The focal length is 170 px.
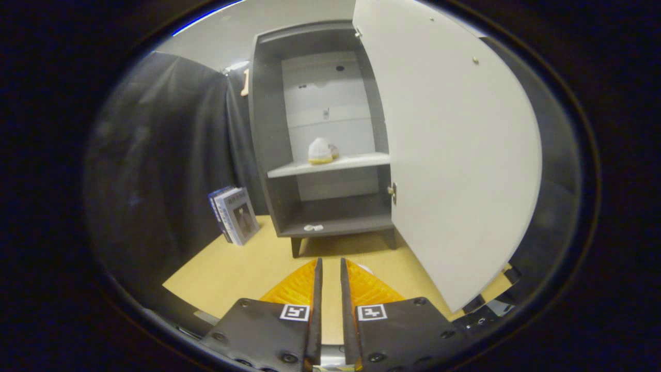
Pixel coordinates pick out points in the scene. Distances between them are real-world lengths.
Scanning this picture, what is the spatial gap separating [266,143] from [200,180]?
1.834ft

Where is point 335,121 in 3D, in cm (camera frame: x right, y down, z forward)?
(0.5, -32.5, 62.2)

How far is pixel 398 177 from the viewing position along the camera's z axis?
0.378 m

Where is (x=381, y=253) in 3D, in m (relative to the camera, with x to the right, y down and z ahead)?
(0.157, 0.231, 0.516)

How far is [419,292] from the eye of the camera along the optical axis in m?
0.324

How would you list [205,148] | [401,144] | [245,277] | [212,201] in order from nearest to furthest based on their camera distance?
[401,144], [245,277], [212,201], [205,148]

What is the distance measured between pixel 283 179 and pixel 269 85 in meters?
0.392

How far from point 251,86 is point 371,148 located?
511 millimetres

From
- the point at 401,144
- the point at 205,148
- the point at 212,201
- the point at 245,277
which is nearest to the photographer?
the point at 401,144

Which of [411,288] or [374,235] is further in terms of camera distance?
[374,235]

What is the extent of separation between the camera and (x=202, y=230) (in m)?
0.661

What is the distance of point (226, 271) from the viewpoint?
17.95 inches

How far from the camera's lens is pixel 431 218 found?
25.1 centimetres

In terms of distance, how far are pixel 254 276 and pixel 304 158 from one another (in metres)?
0.550

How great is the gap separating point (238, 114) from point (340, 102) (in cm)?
61.2

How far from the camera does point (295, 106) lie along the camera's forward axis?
607 mm

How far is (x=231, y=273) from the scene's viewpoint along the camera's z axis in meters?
0.447

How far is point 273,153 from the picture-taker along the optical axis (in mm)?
487

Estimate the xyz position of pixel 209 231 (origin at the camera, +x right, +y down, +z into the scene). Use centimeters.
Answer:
(-66.5, 23.5, 70.1)

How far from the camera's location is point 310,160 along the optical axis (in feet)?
1.424

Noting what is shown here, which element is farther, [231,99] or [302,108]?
[231,99]

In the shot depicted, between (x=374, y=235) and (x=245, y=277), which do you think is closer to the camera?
(x=245, y=277)

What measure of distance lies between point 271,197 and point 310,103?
46.7 centimetres
